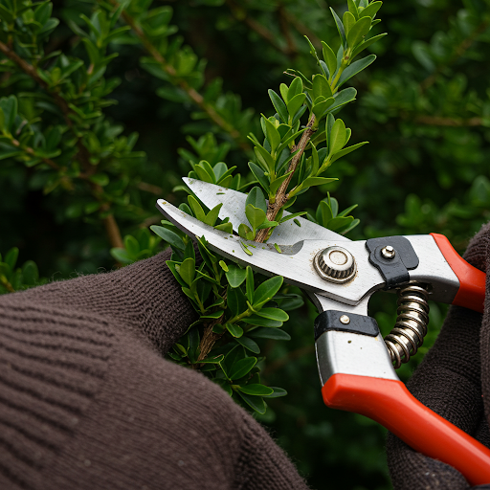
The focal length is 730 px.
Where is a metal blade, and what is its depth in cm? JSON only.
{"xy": [283, 260], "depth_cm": 26.4}
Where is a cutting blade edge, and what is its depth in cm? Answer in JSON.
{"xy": [239, 217], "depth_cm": 26.4}
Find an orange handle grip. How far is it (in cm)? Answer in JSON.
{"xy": [464, 276], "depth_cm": 27.7}
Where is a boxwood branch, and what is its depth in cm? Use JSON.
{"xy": [285, 184], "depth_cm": 25.8}
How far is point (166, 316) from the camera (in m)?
0.253
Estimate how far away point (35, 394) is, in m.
0.219
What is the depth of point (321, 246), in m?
0.274
